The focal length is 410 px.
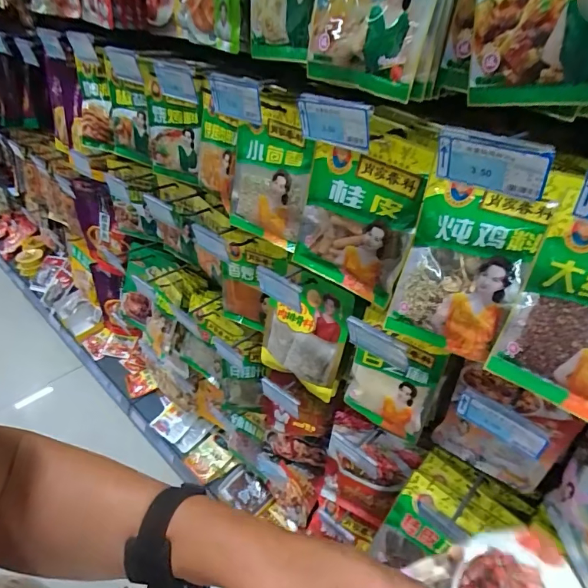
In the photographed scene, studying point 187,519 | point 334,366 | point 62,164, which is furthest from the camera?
point 62,164

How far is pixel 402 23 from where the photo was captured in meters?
0.351

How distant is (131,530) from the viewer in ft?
0.948

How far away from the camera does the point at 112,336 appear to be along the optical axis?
64.25 inches

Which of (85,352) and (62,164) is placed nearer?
(62,164)

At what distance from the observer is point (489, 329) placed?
1.310 ft

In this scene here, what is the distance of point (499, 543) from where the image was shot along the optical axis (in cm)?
32.3

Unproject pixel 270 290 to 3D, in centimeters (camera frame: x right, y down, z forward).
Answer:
(-3.4, -0.5, 58.6)

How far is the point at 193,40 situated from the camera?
0.602 metres

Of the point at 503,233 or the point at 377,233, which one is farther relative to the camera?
the point at 377,233

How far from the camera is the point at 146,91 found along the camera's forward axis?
71.3 centimetres

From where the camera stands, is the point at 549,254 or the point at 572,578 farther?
the point at 549,254

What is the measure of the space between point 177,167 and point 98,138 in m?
0.255

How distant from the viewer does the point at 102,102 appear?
835 millimetres

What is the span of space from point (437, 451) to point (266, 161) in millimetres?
513

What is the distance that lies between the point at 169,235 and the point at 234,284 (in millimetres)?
320

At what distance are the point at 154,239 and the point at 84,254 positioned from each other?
54.2 cm

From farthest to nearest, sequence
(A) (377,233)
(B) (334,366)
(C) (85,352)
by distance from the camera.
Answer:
(C) (85,352), (B) (334,366), (A) (377,233)

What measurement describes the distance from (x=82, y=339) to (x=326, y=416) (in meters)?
1.259

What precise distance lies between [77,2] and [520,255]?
2.736 feet

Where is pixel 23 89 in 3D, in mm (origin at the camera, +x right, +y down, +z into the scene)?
(-851, -645, 1295)

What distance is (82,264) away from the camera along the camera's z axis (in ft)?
4.815

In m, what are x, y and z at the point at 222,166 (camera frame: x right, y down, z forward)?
(-0.113, -0.201, 0.647)
